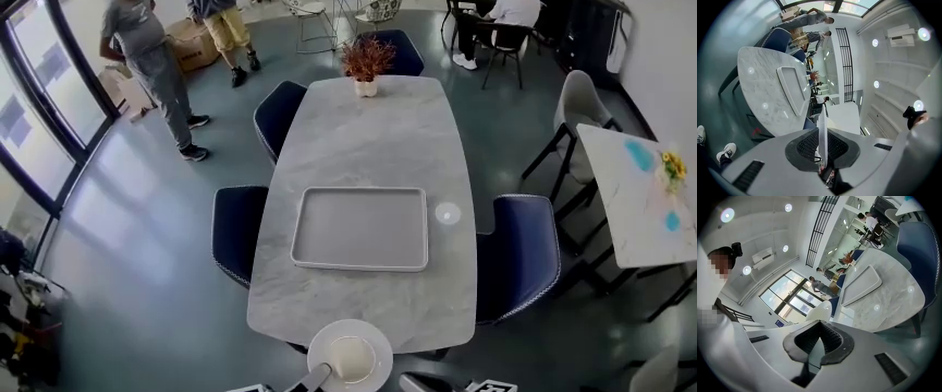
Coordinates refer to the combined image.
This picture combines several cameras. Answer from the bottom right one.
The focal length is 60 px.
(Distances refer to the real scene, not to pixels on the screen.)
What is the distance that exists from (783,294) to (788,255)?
345.5cm

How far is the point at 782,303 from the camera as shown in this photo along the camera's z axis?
331.4 centimetres

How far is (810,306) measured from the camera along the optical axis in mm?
3824

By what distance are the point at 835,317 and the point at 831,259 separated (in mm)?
6626

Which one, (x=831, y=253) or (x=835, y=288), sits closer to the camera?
(x=835, y=288)

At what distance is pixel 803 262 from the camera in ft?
16.840

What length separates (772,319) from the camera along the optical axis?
8.143 ft

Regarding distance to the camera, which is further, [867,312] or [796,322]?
[796,322]

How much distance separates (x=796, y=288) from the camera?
13.243 ft

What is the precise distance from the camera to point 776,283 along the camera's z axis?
371.9 cm

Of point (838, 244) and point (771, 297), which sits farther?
point (838, 244)

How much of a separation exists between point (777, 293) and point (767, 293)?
74.9 centimetres

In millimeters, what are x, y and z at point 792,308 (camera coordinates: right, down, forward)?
(-1741, 1027, 3421)

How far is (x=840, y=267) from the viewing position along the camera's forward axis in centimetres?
570.2

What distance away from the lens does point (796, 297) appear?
3.803m

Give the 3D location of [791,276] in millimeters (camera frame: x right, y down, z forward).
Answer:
(-2339, -1335, 4462)

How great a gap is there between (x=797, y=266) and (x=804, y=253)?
1298 mm
